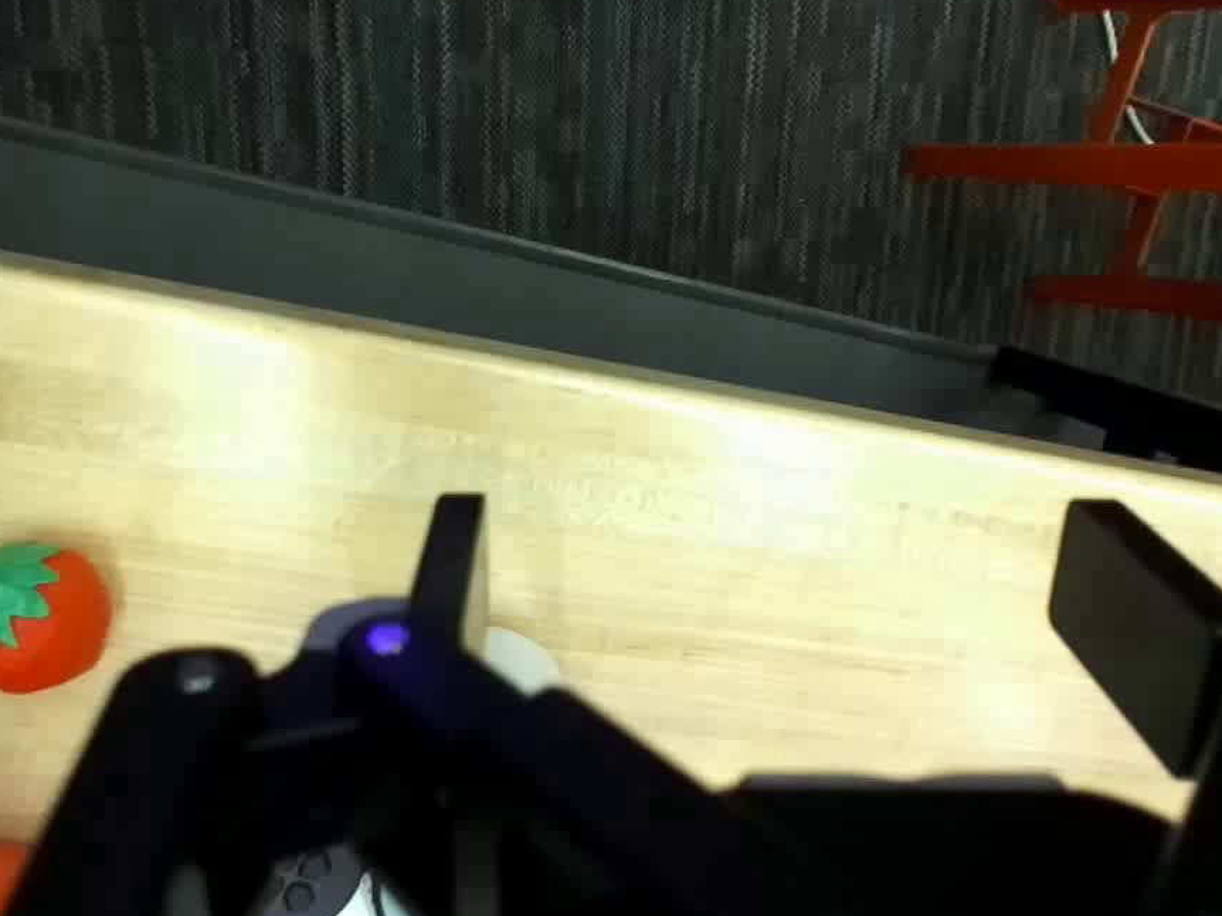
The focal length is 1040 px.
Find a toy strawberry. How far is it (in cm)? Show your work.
Position in the image: (30, 618)
Endpoints: (29, 540), (29, 692)
Span in the image = 692 - 540 = 152 px
True span: about 4.8 cm
Distance = focal length * true span / span in the image = 1040 * 4.8 / 152 = 32.8 cm
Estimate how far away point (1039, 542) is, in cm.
41.8
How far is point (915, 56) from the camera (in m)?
1.368
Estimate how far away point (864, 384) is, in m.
1.453
